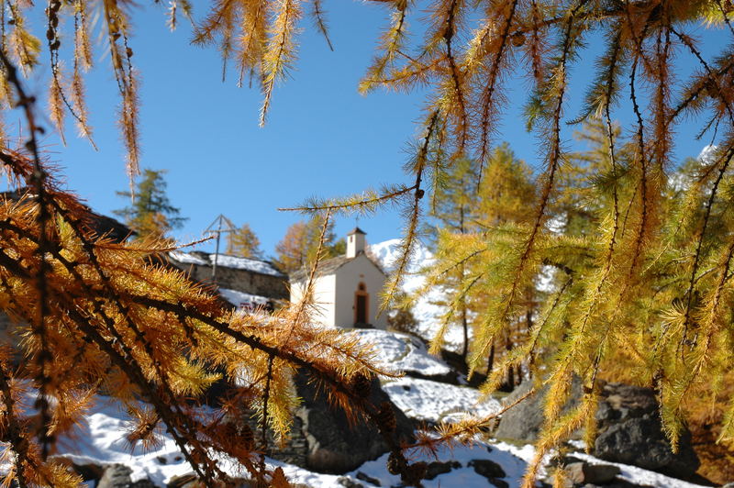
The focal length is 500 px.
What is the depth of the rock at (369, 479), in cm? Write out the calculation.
Edge pixels: (355, 474), (381, 485)
Real size ~ 30.2 cm
Size in the image = sqrt((381 - 355)**2 + (485 - 474)**2) = 28 px
Distance from the camera = focal length * real size / size in the image = 500 * 30.2 / 28 = 539.3 cm
